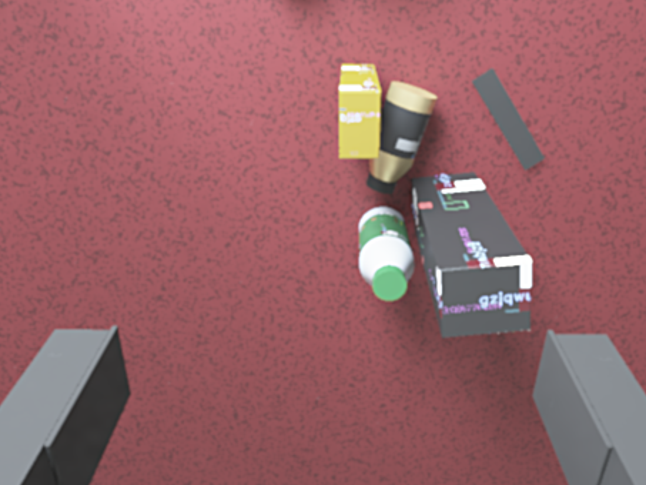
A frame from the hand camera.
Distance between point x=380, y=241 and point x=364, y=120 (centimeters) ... 14.4
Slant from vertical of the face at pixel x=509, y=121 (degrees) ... 90
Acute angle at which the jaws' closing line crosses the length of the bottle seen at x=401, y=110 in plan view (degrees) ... 74
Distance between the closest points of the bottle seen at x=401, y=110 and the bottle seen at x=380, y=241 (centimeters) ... 2.8
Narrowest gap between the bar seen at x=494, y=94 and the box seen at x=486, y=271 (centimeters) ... 4.4
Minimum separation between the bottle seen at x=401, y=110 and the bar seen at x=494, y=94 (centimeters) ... 4.1
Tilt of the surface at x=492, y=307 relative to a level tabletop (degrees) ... 0
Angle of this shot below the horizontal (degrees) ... 64
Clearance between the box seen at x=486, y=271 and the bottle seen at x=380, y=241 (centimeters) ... 0.9
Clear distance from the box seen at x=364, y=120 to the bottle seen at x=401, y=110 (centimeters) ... 0.4
